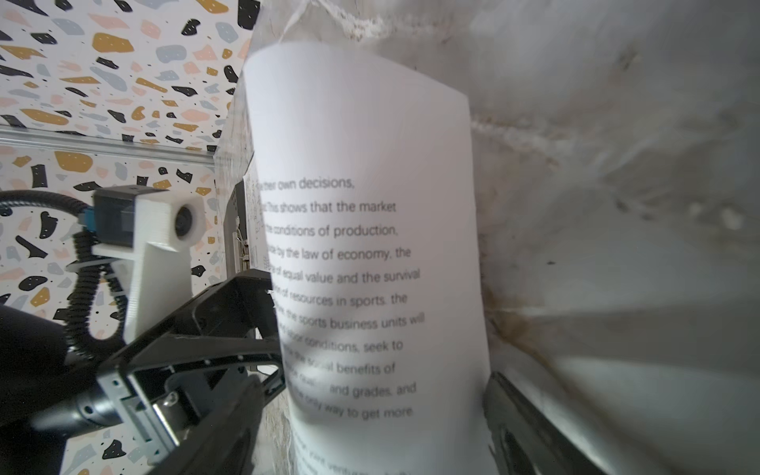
Q1. Fingertips: closer than 8 in to the printed page located at (360, 129)?
A1. yes

